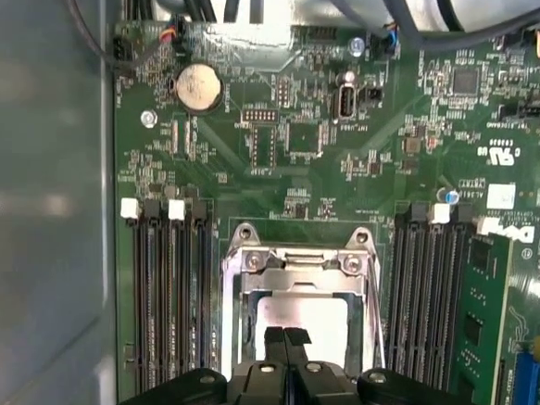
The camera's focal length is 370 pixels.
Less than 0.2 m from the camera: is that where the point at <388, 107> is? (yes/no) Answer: Yes
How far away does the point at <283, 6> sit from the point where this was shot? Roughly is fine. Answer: 0.18 m
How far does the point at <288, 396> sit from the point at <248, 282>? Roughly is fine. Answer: 0.07 m
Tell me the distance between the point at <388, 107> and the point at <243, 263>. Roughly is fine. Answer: 0.10 m
